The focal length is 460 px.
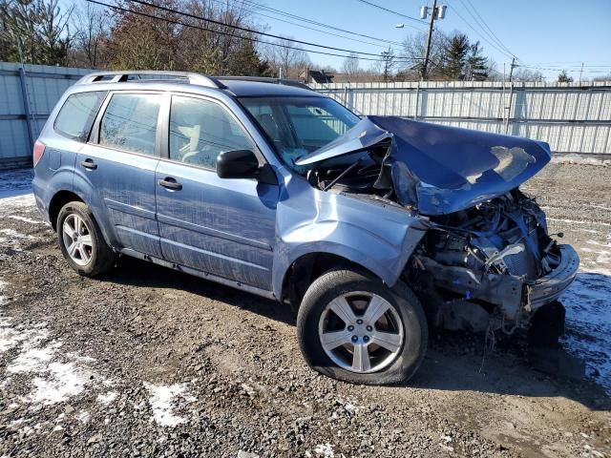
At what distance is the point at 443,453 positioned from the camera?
2.50 meters

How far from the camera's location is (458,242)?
298 centimetres

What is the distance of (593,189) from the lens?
1005 centimetres

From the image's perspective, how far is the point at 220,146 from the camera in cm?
360

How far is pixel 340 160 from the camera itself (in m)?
3.52

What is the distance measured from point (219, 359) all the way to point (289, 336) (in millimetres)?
618

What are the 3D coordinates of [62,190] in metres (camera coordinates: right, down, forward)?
(-2.41, -0.38, 4.59)

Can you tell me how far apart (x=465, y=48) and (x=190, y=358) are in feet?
166

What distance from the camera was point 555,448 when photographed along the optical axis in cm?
254

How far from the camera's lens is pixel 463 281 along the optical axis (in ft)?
9.42

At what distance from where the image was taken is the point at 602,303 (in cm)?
428

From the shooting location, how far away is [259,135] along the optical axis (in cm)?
341

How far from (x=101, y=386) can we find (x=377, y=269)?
193 centimetres

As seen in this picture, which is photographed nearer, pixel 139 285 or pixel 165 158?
pixel 165 158

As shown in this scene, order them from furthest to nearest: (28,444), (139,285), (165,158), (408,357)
(139,285)
(165,158)
(408,357)
(28,444)

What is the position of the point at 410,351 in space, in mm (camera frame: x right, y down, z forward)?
(664, 779, 2936)

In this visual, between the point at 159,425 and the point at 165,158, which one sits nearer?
the point at 159,425

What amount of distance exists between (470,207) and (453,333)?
119 cm

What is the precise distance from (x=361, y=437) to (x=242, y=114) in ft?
7.77

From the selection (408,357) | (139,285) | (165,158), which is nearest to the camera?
(408,357)

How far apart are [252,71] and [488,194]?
27938mm

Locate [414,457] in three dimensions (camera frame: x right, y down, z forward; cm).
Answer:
(58, 122, 247)

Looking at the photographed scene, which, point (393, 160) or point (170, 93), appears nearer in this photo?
point (393, 160)
